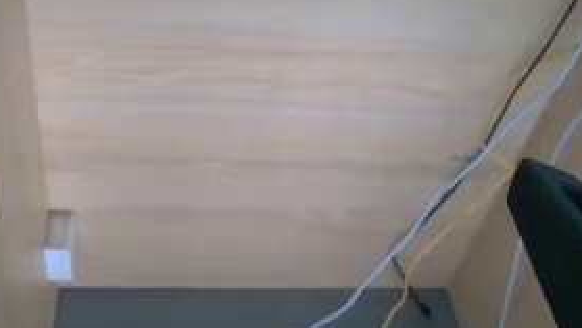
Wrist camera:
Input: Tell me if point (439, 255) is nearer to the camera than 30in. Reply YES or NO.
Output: NO.
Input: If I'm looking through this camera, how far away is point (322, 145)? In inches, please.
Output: 42.0in.
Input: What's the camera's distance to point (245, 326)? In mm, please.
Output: 1208mm.
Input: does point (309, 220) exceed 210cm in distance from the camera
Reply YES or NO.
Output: NO.
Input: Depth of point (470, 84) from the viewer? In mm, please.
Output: 1038mm.
